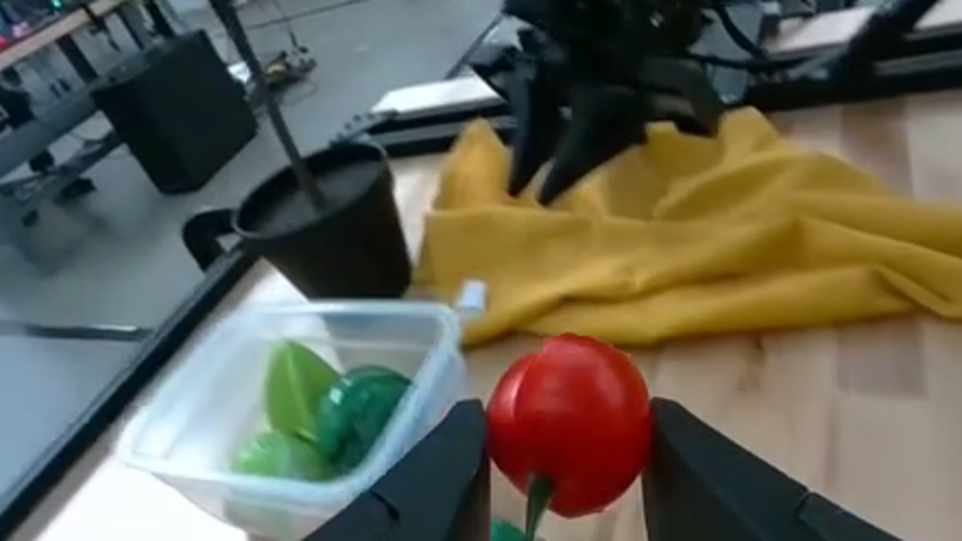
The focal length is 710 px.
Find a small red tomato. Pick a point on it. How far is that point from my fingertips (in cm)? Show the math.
Where the fingertips would meet: pixel (578, 440), depth ≈ 11.0 cm
Small red tomato: pixel (568, 400), depth ≈ 9.3 cm
Forward = object depth − fingertip depth = 9.3 − 11.0 = -1.7 cm
Right of the fingertips ≈ -0.3 cm
Down from the fingertips ≈ -0.8 cm
Distance = √(forward² + right² + down²) = √((-1.7)² + (-0.3)² + (-0.8)²) = 1.9 cm
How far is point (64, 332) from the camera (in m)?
2.68
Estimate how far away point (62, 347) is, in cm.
260.2
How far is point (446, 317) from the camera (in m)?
0.36
